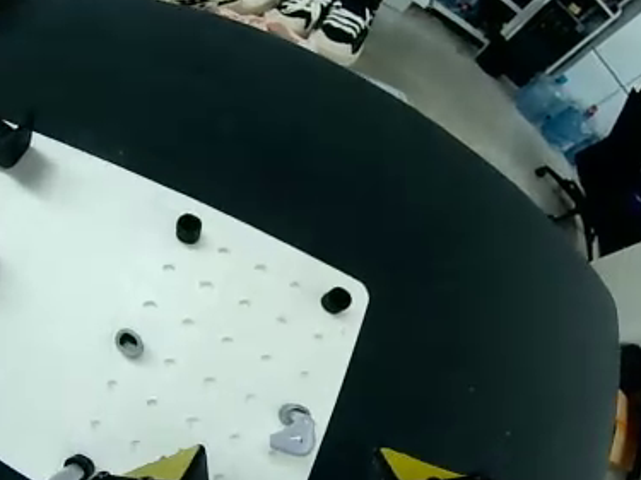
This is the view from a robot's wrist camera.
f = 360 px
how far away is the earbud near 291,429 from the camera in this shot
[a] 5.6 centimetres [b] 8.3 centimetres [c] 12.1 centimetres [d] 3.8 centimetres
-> c
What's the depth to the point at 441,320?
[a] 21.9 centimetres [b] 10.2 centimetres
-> a
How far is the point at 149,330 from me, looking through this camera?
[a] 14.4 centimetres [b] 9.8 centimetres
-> a
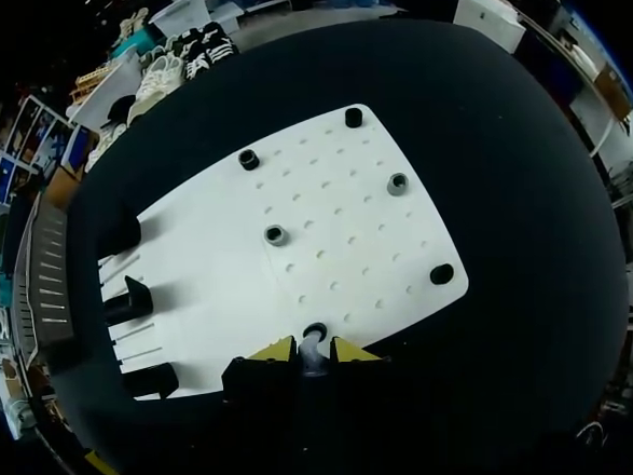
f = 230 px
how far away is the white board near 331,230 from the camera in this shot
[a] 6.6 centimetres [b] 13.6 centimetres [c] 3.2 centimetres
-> b
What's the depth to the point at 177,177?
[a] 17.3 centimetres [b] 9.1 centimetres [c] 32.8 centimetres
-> a
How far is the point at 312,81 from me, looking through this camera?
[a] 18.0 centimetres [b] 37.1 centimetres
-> a
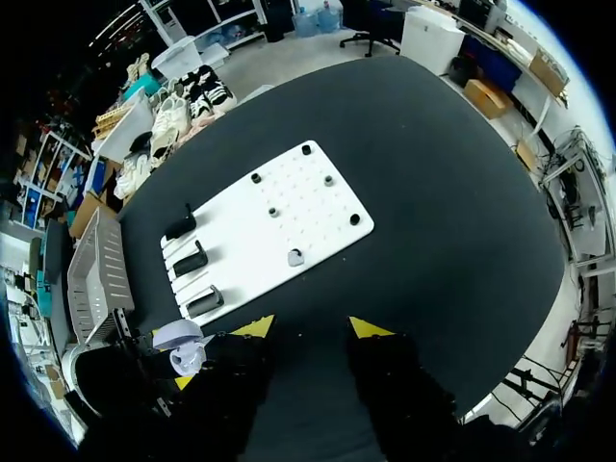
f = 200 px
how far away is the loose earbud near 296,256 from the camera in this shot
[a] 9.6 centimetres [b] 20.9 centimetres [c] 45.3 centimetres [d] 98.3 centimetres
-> b
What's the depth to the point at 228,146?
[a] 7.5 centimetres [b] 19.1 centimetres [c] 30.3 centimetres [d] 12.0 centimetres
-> c
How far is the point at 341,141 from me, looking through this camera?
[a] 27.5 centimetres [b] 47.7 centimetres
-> a
